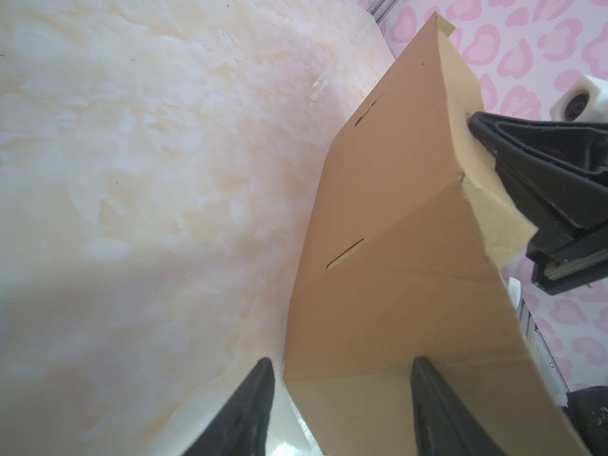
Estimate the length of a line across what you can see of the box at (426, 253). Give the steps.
Real size ≈ 15.3 cm
Endpoints: (294, 284), (535, 229)
Size in pixels = √((535 - 294)² + (284 - 229)²) = 247 px
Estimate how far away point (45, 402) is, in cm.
10.6
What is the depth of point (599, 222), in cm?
12.2
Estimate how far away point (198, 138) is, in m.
0.20
